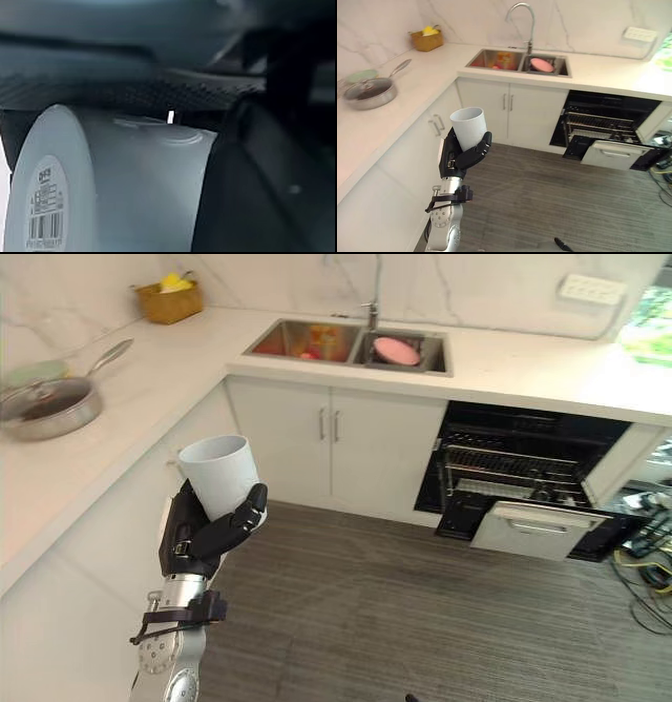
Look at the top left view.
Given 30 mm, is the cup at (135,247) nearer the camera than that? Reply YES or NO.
NO
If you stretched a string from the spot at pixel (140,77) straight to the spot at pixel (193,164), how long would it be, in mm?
roughly 24 mm
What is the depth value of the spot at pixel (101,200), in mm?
The spot at pixel (101,200) sits about 68 mm away.
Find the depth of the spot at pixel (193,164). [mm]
Somewhere near 82 mm.
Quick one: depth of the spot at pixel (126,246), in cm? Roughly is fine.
7 cm or so.
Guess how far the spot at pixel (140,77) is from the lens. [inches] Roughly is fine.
About 3 in.
